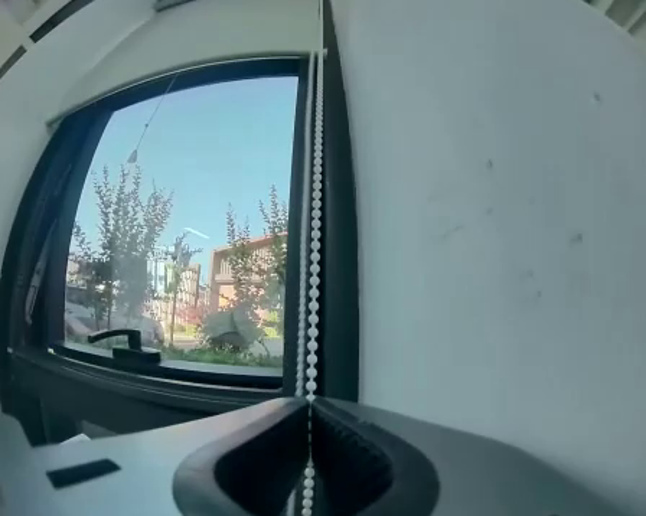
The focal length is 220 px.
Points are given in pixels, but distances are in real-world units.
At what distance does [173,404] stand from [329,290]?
25.3cm

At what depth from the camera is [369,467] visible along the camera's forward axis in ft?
0.170

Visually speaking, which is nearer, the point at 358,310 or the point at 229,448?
the point at 229,448

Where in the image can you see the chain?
(313, 215)

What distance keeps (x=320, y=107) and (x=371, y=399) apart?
1.177ft

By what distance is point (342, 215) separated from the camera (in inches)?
9.43

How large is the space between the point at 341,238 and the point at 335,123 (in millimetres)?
167

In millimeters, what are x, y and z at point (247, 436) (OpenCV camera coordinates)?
(-26, 59, 56)

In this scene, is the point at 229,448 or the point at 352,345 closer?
the point at 229,448

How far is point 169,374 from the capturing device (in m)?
0.297

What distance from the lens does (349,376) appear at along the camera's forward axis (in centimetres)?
19.1

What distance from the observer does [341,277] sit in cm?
22.0

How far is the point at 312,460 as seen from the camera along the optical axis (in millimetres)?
81

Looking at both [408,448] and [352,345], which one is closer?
[408,448]

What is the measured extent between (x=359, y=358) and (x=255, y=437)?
0.156m

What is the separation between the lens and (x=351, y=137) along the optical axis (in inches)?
10.76

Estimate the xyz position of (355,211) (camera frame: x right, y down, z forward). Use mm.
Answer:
(36, -53, 245)

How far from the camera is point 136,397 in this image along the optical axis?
0.689ft

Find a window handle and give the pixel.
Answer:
[136,353]
